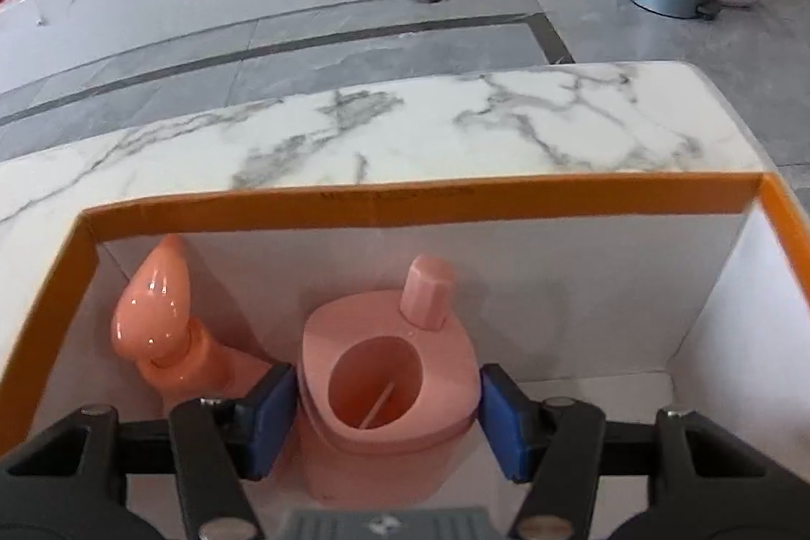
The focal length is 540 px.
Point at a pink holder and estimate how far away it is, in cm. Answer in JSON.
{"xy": [391, 388], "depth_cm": 13.5}
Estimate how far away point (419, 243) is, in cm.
15.8
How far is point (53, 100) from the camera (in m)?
1.414
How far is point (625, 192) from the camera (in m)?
0.140
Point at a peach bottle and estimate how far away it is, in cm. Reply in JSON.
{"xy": [174, 352], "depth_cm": 15.6}
